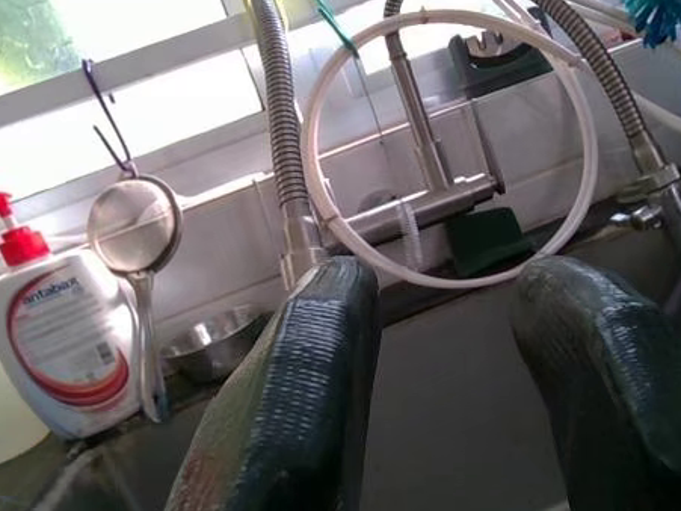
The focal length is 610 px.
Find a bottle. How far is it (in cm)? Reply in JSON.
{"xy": [61, 318], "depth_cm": 43.3}
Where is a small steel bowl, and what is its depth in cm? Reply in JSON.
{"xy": [215, 346], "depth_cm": 46.0}
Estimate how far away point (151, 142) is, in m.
0.573
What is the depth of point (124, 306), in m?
0.458
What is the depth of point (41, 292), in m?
0.429
